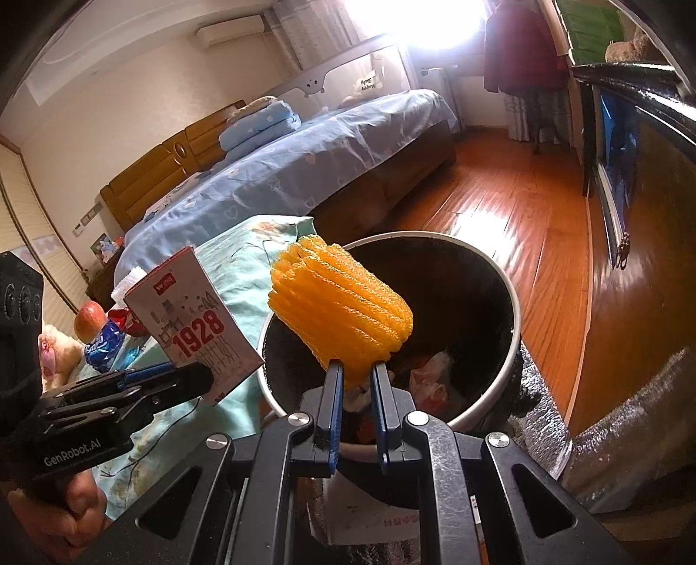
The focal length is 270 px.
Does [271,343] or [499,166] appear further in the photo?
[499,166]

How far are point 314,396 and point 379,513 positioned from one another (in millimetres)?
311

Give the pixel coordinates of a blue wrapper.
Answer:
(102, 346)

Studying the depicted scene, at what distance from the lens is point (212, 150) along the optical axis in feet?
6.994

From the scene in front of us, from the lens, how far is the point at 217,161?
7.192 feet

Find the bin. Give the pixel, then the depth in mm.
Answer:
(516,335), 138 mm

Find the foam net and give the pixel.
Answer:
(342,315)

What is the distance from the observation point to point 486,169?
130.9 cm

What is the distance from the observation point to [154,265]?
1.699ft

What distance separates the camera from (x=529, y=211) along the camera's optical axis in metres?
0.935

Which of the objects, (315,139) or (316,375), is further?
(315,139)

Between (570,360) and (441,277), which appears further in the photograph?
(570,360)

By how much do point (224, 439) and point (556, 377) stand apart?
0.691 meters

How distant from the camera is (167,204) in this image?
1.629 meters

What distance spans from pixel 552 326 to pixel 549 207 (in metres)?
0.671

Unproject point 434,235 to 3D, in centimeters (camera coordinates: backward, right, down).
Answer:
(-23.7, 7.5, -5.8)

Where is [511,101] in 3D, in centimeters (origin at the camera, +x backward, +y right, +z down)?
(-133.5, 118.4, -148.0)

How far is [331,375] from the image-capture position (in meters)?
0.103

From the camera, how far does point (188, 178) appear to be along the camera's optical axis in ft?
6.206

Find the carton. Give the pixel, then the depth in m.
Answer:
[194,330], 0.125 m

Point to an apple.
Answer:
(89,320)

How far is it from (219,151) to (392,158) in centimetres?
211.4
